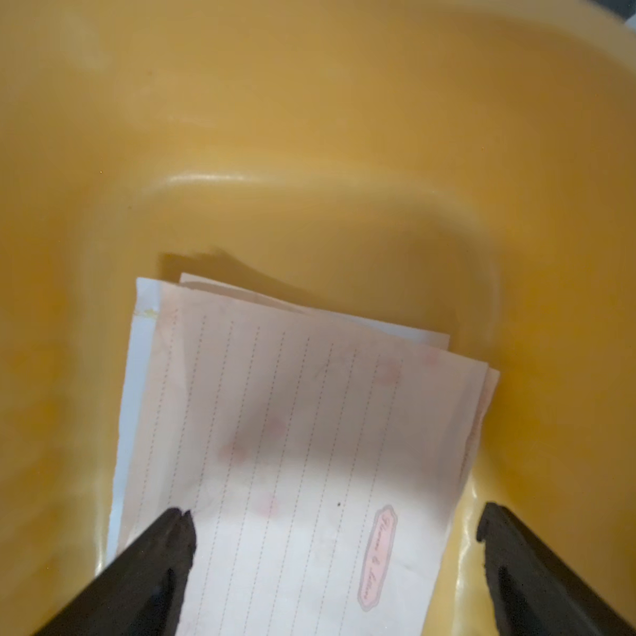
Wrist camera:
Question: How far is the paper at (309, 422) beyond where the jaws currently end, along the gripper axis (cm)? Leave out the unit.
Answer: 2.6

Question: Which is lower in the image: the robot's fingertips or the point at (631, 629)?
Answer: the point at (631, 629)

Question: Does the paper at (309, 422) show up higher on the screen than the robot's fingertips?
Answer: yes

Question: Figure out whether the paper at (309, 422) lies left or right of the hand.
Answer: left

